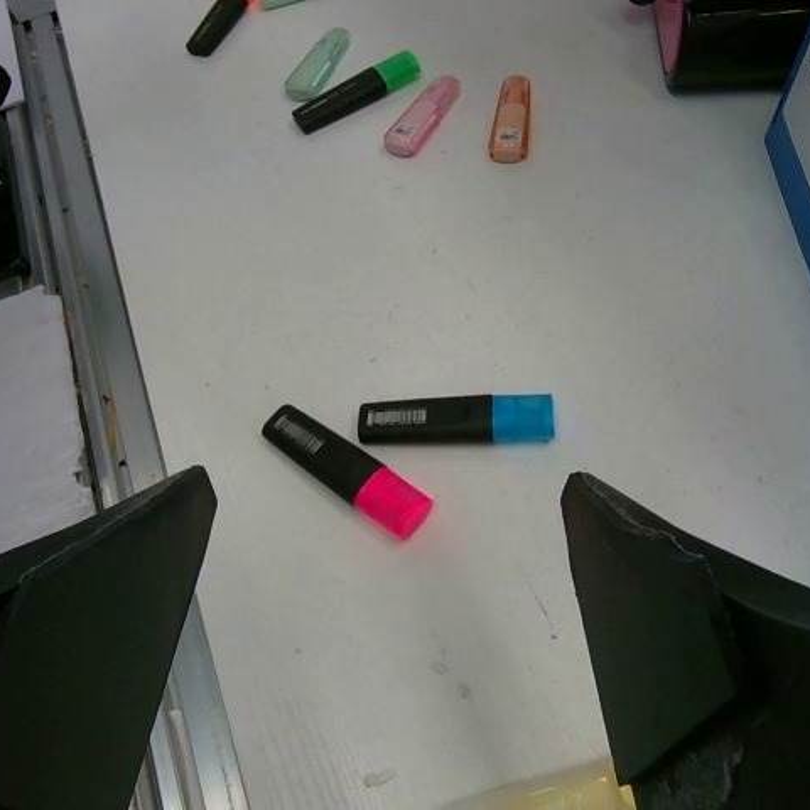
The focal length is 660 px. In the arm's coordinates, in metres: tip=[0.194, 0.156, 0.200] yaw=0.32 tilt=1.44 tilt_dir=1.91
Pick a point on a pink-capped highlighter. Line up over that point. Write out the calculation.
Pink-capped highlighter: at (350, 471)
Going straight down, the gripper lands at: (440, 658)
Error right in the picture ≈ -0.044 m
Error up in the picture ≈ 0.089 m
Picture right, in the arm's axes = (cos(yaw), sin(yaw)) = (cos(0.32), sin(0.32)) = (0.949, 0.315)
Picture up, in the arm's axes = (-sin(yaw), cos(yaw)) = (-0.315, 0.949)
Move = error right · picture right + error up · picture up = -0.044 · (0.949, 0.315) + 0.089 · (-0.315, 0.949) = (-0.070, 0.071) m
Target = tip + move = (0.194, 0.156) + (-0.070, 0.071) = (0.124, 0.227) m
Length of the move = √((-0.070)² + 0.071²) = 0.100 m
Lined up already (within 0.02 m)? 0.100 ≥ 0.02, so no
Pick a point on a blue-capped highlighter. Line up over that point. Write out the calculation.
Blue-capped highlighter: at (456, 419)
Going straight down, the gripper lands at: (440, 658)
Error right in the picture ≈ 0.011 m
Error up in the picture ≈ 0.118 m
Picture right, in the arm's axes = (cos(yaw), sin(yaw)) = (cos(0.32), sin(0.32)) = (0.949, 0.315)
Picture up, in the arm's axes = (-sin(yaw), cos(yaw)) = (-0.315, 0.949)
Move = error right · picture right + error up · picture up = 0.011 · (0.949, 0.315) + 0.118 · (-0.315, 0.949) = (-0.027, 0.115) m
Target = tip + move = (0.194, 0.156) + (-0.027, 0.115) = (0.167, 0.271) m
Length of the move = √((-0.027)² + 0.115²) = 0.118 m
Lined up already (within 0.02 m)? 0.118 ≥ 0.02, so no
